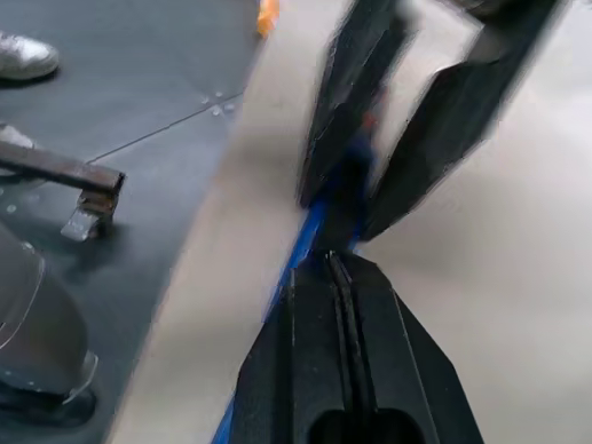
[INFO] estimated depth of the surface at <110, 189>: 72.3 centimetres
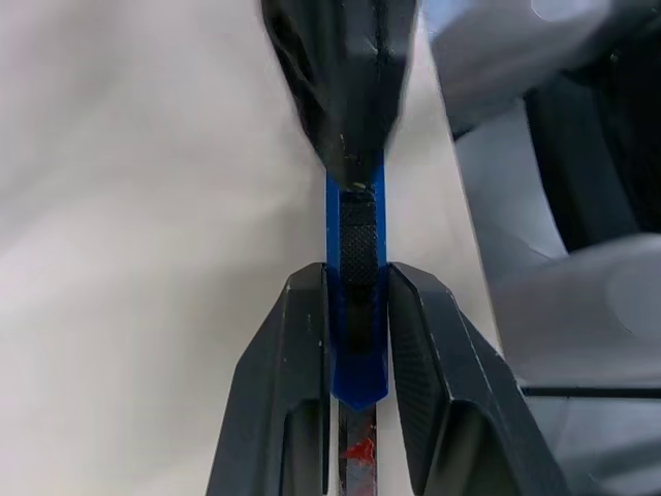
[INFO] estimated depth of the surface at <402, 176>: 12.1 centimetres
